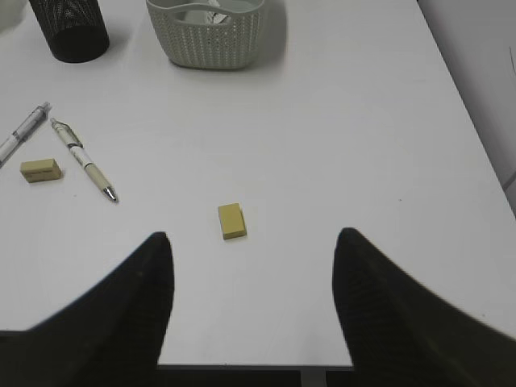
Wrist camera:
Q: After swapping the positions of the pen at column 63, row 131 and the yellow eraser at column 230, row 214 in an editor, which side of the yellow eraser at column 230, row 214 is the pen at column 63, row 131 on, left or right?
A: right
Q: Approaching the pen at column 63, row 131 to sweep it over to the yellow eraser at column 230, row 214: come at it from the right or left, in camera terms?
A: left
Q: Moving your eyes downward from the top of the picture, which do you hit first: the pen at column 63, row 131 or the yellow eraser at column 230, row 214?
A: the pen
Q: Sliding a ruler held flat across the picture from its top edge downward, which of the yellow eraser at column 230, row 214 or the pen at column 63, row 131 does the ruler reach first?
A: the pen
